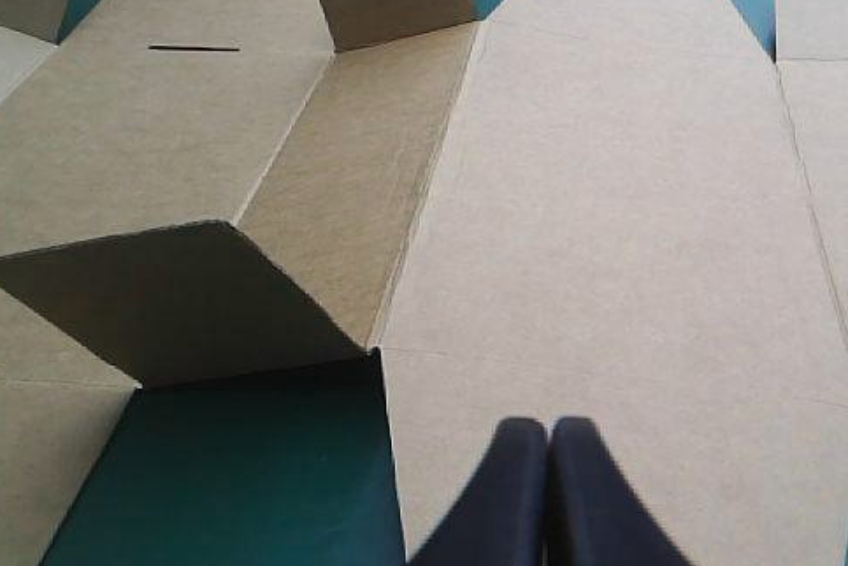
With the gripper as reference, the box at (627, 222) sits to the right.
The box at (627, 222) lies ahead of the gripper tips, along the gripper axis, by 0.263 m.
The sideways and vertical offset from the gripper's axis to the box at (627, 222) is 0.038 m to the right and 0.051 m down.
